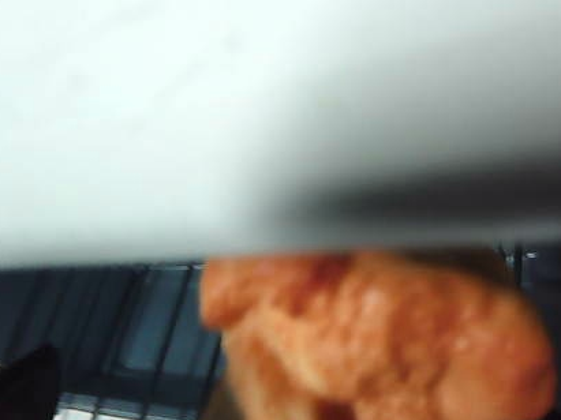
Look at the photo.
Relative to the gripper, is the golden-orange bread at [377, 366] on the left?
no

